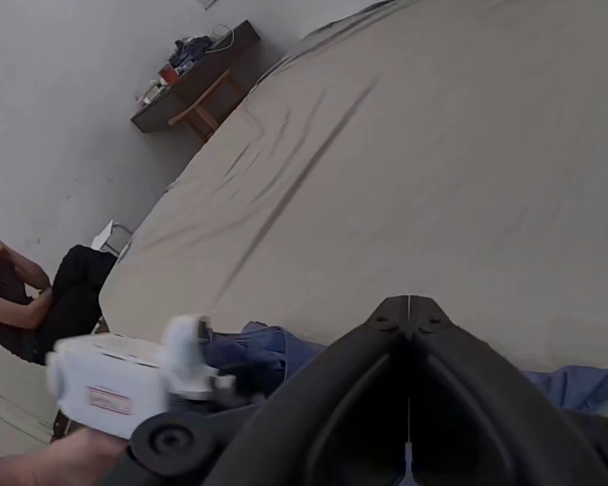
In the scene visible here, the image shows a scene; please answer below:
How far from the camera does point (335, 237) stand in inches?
19.99

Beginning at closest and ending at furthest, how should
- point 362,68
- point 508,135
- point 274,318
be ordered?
point 508,135 < point 274,318 < point 362,68

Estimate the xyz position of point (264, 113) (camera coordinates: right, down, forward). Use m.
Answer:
(-0.141, -0.404, 1.059)

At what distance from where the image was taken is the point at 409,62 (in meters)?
0.68

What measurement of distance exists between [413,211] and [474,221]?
0.300ft

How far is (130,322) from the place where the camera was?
31.93 inches

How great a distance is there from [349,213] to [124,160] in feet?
7.05

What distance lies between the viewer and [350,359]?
0.08 m

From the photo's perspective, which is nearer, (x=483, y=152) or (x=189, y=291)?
(x=483, y=152)

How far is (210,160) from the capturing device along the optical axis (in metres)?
1.11

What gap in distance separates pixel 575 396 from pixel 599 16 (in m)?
0.66

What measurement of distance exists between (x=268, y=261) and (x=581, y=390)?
18.63 inches

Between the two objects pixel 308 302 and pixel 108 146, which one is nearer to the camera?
pixel 308 302

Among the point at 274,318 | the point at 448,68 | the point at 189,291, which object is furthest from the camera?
the point at 189,291

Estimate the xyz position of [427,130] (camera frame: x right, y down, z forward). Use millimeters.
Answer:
(196, -180, 505)

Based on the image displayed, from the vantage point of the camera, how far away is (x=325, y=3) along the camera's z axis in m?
1.28

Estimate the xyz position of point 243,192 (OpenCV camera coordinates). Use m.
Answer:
(-0.142, -0.110, 0.792)

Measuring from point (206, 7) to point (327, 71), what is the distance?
1.27 metres

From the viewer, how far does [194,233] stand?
2.772ft

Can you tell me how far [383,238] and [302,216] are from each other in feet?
0.61

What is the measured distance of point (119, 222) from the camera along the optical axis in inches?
85.61

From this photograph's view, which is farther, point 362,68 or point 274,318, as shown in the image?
point 362,68

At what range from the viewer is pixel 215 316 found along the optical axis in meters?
0.59
